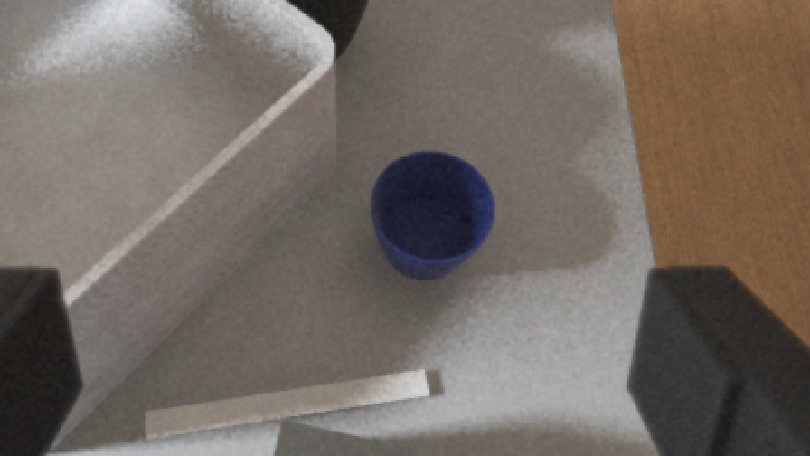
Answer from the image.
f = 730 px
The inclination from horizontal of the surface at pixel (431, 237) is 0°.
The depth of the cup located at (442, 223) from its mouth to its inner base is 0.031 m.
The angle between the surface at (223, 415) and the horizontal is 0°.
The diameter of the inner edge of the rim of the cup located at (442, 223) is 0.046 m.
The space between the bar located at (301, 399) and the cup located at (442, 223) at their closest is 0.037 m.
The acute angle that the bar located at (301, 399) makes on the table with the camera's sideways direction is 10°.
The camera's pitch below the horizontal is 65°.
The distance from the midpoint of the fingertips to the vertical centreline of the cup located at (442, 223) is 0.100 m.
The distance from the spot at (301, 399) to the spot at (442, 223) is 0.094 m.
